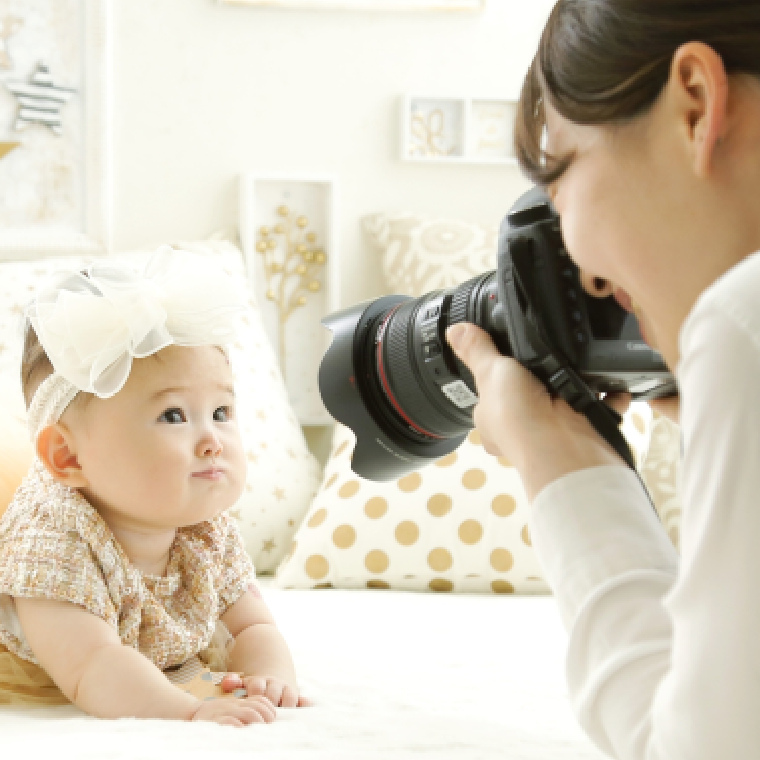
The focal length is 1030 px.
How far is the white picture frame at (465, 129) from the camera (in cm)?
226.0
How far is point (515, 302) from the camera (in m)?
0.80
